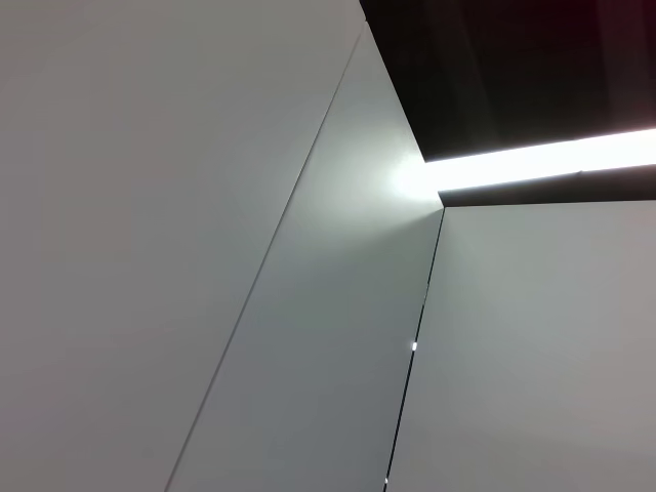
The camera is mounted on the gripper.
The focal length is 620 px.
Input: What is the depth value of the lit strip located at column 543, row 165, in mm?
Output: 2926
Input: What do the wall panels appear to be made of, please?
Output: They look like smooth, flat boards with a pale, slightly glossy finish, though the exact material isn't clear.
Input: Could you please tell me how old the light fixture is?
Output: I can't tell the age of the light fixture from this photo.
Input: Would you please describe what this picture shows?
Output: The picture looks up at plain pale panels with thin seams between them, beside a bright strip of light against a dark area at the upper right.
